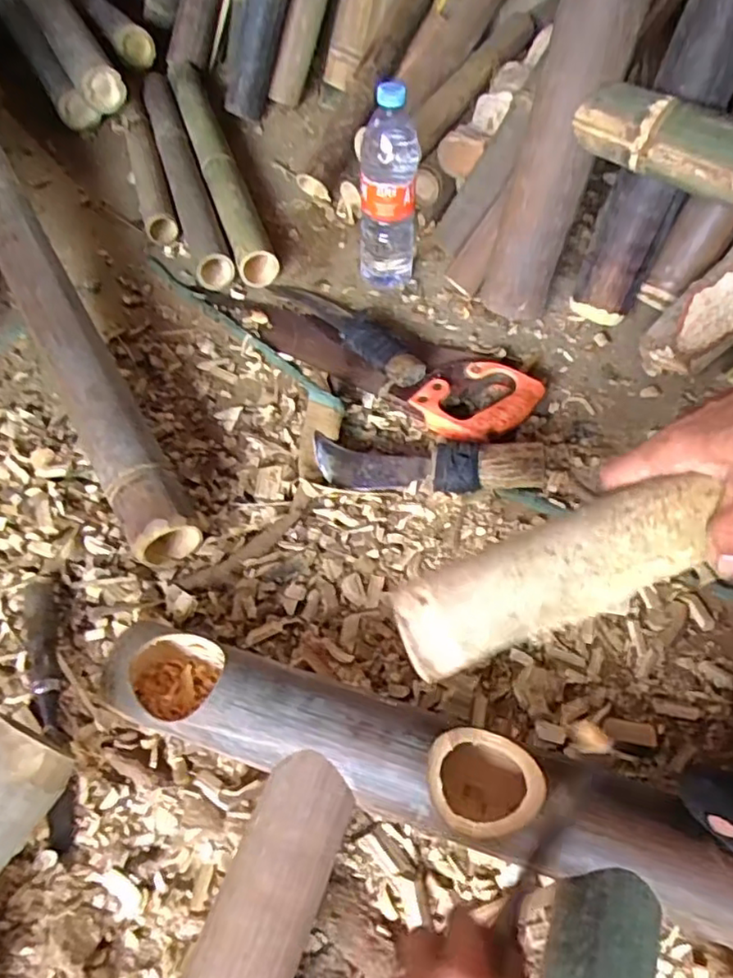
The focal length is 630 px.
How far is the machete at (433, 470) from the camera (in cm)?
64.3
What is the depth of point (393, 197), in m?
0.743
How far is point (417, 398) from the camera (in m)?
0.740
